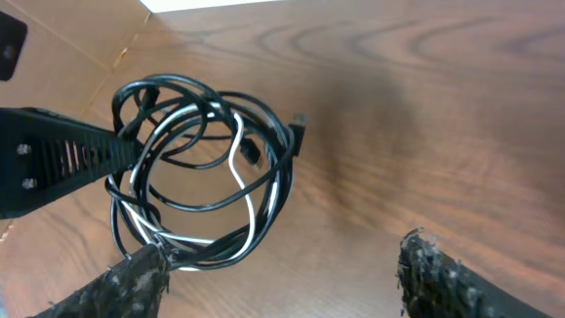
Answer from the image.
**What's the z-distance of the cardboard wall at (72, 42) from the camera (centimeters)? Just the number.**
80.5

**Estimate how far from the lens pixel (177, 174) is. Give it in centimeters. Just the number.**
54.5

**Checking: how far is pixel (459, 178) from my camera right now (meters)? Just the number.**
0.319

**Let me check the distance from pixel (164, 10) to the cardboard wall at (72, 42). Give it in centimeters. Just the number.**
25.6

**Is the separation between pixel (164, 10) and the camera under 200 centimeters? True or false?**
true

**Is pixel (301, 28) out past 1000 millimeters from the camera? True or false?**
false

